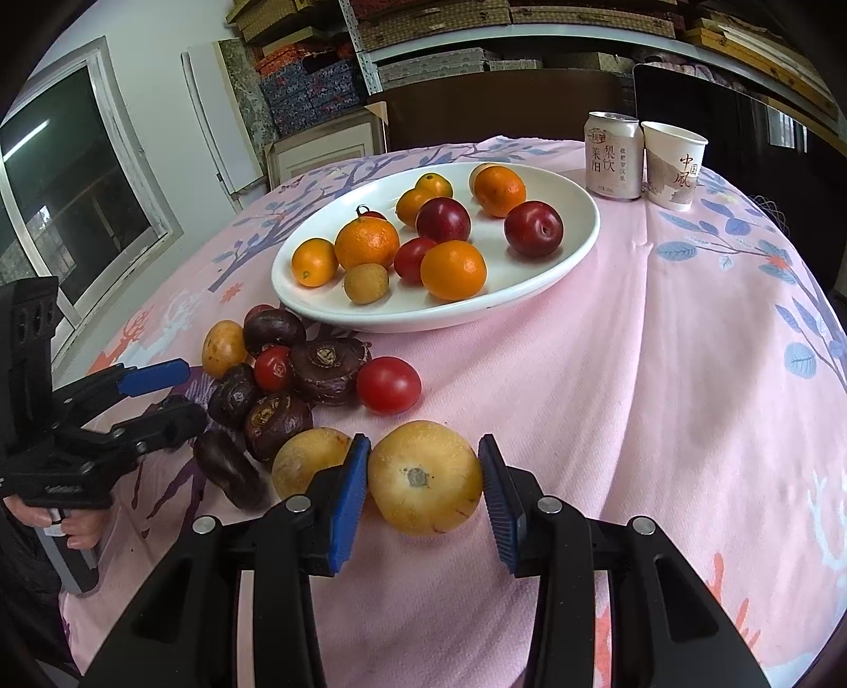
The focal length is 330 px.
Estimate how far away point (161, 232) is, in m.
0.963
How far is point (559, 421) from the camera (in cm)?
13.6
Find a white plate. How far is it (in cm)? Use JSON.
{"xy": [407, 299], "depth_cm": 20.6}
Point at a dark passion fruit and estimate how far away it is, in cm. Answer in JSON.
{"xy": [324, 369], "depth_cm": 15.8}
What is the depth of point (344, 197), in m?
0.305
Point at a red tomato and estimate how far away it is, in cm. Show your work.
Position in the image: (386, 383)
Edge pixels: (356, 385), (421, 385)
Size in pixels = 421 - 356 = 65 px
Physical size ~ 3.1 cm
Depth = focal length * physical size / size in pixels = 330 * 3.1 / 65 = 15.7 cm
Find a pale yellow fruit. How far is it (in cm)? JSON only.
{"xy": [424, 474], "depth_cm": 10.2}
